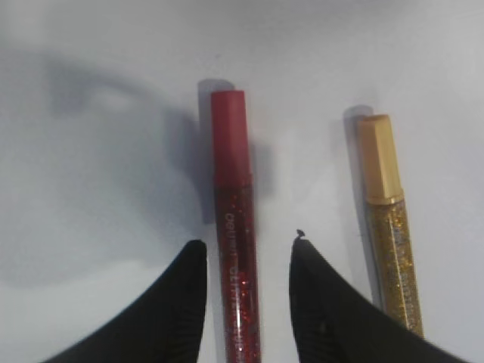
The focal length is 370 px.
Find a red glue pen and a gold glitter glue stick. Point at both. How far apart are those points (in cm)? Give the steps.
Red glue pen: pixel (234, 200), depth ≈ 12.7 cm
Gold glitter glue stick: pixel (387, 212), depth ≈ 14.0 cm
Gap in the image plane ≈ 5.7 cm
Depth gap = 14.0 − 12.7 = 1.3 cm
Straight-line distance = √(gap in the image plane² + depth gap²) = √(5.7² + 1.3²) = 5.8 cm
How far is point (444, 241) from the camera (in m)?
0.165
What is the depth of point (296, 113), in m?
0.137
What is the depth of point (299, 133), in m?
0.139
